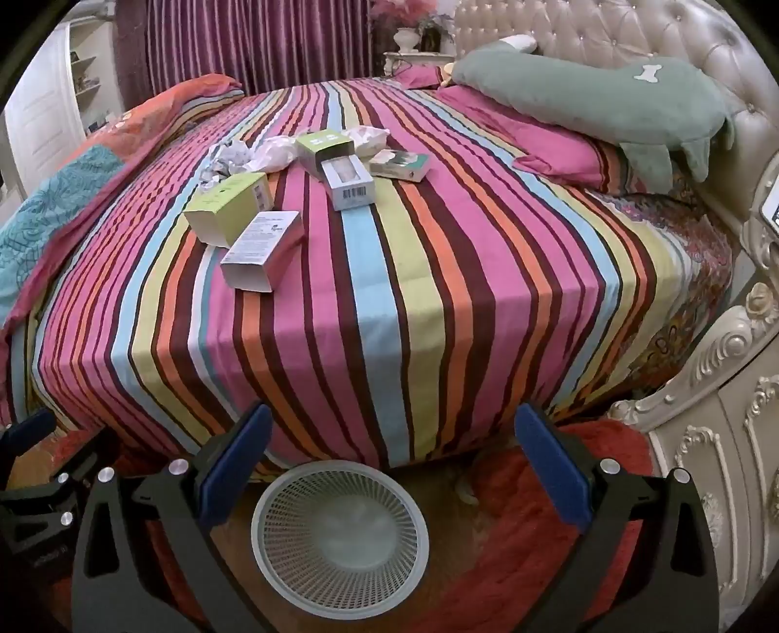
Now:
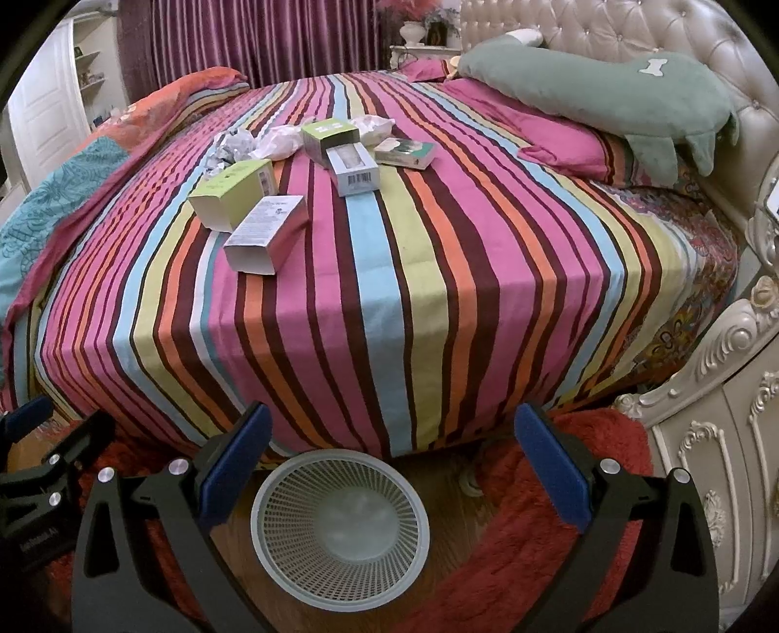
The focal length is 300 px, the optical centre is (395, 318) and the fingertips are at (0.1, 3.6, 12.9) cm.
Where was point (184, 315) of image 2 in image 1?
[182, 332]
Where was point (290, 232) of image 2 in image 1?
[286, 249]
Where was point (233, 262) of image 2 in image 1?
[230, 279]
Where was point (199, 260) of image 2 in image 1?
[196, 275]
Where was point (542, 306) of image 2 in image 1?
[537, 318]
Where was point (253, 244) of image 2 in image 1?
[249, 262]
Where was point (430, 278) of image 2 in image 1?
[426, 294]
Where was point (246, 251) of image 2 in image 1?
[242, 269]
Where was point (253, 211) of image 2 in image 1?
[249, 228]
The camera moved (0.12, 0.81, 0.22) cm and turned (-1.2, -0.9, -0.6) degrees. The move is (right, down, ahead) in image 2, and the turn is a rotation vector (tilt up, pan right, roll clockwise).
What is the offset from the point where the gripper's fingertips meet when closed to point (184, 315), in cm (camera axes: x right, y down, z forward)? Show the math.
Same point in image 1: (182, 332)
Lens distortion: too large to triangulate
Depth ≈ 21.9 cm
Right of the camera ≈ -18.9 cm
Down from the camera ≈ -0.3 cm
From the fingertips = (right, down, depth) − fingertips = (-18.9, -0.3, 21.9) − (0.1, 3.6, 12.9) = (-19.0, -3.9, 9.0) cm
If I closed now, would that point be between the fingertips? no
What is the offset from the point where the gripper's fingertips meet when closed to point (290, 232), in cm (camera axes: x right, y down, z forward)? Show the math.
Same point in image 1: (286, 249)
Lens distortion: too large to triangulate
Depth ≈ 24.0 cm
Right of the camera ≈ -9.1 cm
Down from the camera ≈ -7.5 cm
From the fingertips = (right, down, depth) − fingertips = (-9.1, -7.5, 24.0) − (0.1, 3.6, 12.9) = (-9.2, -11.1, 11.1) cm
If I closed now, would that point be between the fingertips? no
